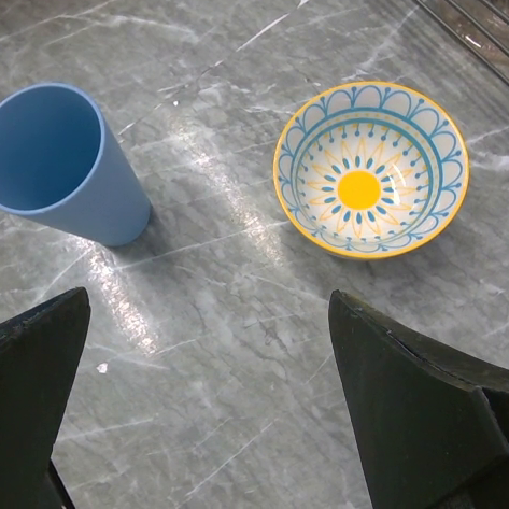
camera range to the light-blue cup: 32.1 centimeters
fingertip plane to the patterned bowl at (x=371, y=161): 17.4 centimeters
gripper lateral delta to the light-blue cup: left: 12.4 centimeters
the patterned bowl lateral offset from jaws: right: 11.8 centimeters
